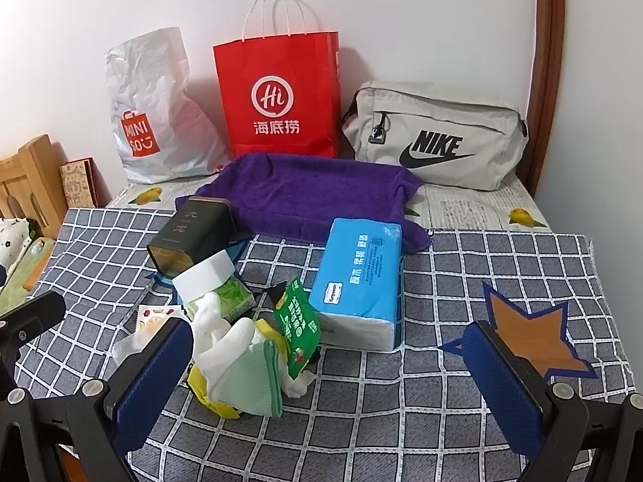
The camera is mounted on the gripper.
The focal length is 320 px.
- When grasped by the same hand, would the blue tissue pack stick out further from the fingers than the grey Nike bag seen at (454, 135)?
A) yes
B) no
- B
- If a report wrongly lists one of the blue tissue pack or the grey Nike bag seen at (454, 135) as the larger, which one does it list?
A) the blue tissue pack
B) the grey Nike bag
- A
